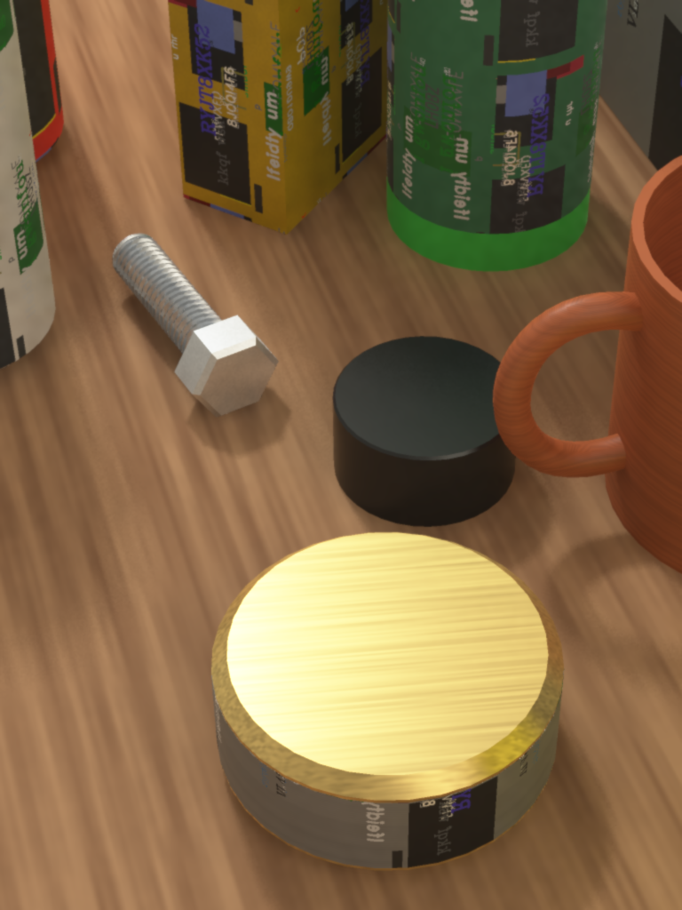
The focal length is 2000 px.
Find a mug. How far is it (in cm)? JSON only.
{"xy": [639, 381], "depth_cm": 52.2}
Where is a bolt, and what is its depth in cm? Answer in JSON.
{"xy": [196, 330], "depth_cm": 58.3}
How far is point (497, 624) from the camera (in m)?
0.484
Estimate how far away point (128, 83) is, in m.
0.725
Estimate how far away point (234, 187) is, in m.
0.656
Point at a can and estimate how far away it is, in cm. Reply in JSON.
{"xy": [387, 699], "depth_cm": 46.8}
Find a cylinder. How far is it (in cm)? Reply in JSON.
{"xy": [420, 432], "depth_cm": 54.7}
